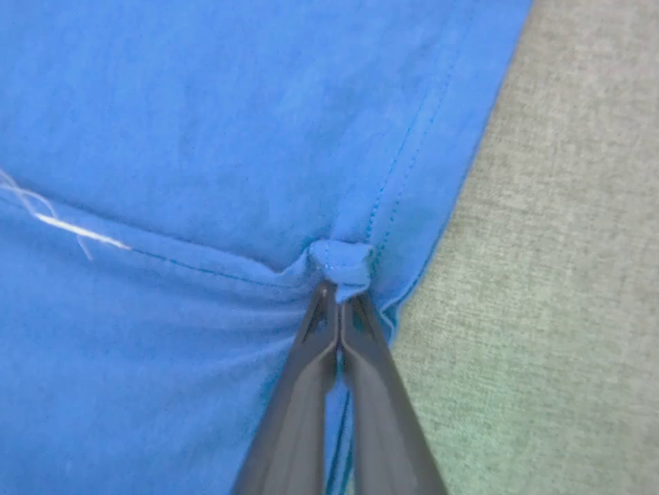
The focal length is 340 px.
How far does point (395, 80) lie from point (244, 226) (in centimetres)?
6.0

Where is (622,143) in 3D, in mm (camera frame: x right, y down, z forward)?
(83, -30, 92)

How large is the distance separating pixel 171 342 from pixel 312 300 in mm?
44

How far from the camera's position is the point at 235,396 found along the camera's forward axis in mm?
96

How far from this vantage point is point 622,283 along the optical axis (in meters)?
0.09

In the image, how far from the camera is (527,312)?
3.57 inches

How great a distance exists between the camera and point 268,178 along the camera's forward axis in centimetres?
10.0

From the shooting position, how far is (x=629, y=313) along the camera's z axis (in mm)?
88

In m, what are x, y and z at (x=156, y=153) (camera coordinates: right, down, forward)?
(-0.051, -0.028, 0.104)

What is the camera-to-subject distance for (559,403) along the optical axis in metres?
0.09

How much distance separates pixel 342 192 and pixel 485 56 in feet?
0.18

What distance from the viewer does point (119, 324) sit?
0.10 meters

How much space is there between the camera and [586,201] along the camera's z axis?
91mm

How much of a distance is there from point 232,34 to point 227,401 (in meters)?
0.11

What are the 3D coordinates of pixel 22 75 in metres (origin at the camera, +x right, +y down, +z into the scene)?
(-0.097, -0.054, 0.110)

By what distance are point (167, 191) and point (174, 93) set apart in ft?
0.09

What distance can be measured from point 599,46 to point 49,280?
176 mm

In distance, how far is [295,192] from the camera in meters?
0.10
